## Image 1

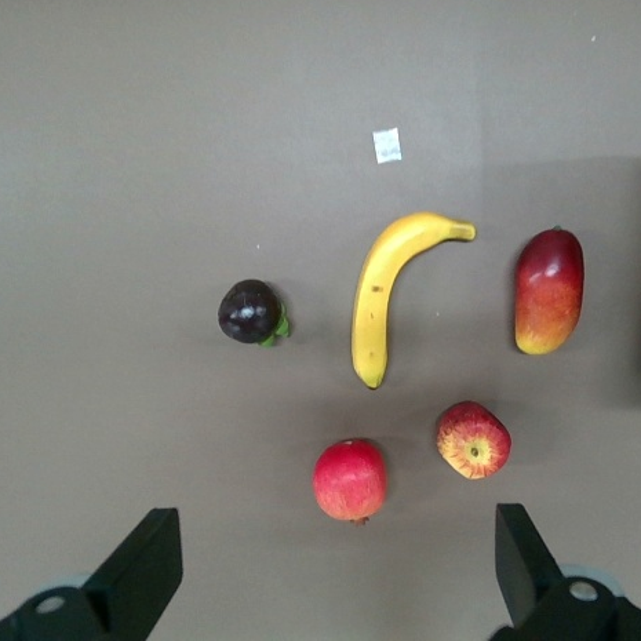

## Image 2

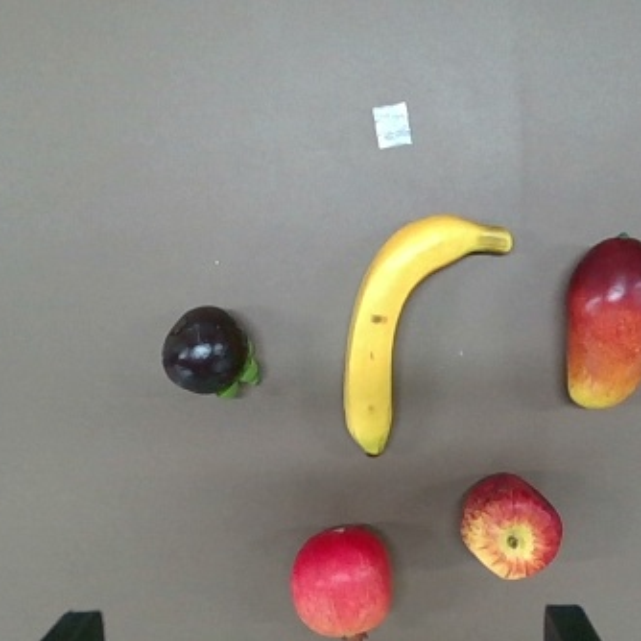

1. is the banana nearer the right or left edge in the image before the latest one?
right
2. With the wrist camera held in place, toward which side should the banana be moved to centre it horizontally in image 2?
left
